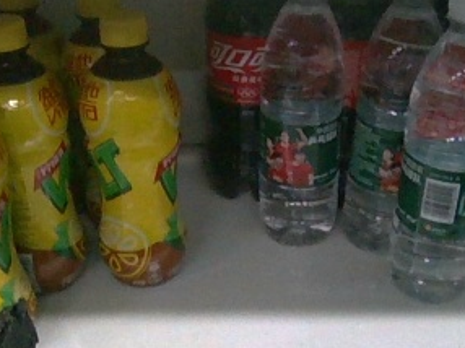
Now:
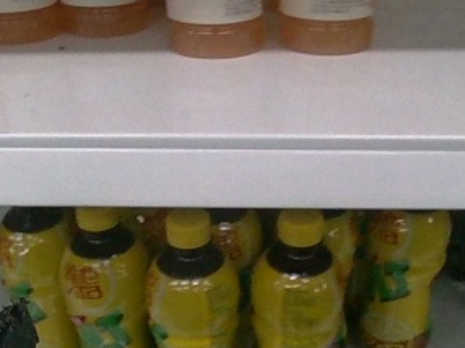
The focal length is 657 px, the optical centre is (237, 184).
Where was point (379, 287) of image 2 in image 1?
[101, 181]
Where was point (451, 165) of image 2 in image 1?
out of view
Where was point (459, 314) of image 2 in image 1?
[245, 234]
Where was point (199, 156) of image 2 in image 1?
out of view
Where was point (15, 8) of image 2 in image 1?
out of view
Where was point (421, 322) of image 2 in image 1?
[158, 227]
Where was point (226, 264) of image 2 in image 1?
out of view
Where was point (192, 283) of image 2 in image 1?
out of view
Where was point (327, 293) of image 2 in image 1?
out of view
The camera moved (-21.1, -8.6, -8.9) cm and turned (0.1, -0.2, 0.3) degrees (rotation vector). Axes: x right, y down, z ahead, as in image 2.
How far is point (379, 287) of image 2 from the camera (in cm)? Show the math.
In image 1: (101, 181)
Lens distortion: small
Without the rotation = (101, 181) rotated by (-0.1, 0.2, -0.3) degrees = (103, 183)
Parallax in x = 103 - 379 = -276 px
Pixels from centre = 103 - 237 = -134 px
Depth = (focal length * move right - pixels from centre * move ahead) / parallax = (657 * (-21.1) - (-134) * (-8.9)) / (-276) = (-13862.7 - 1192.6) / (-276) = -15055.3 / (-276) = 54.5 cm
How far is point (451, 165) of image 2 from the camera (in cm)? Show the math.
In image 1: out of view, so can't triangulate
Estimated depth ≈ 30.8 cm
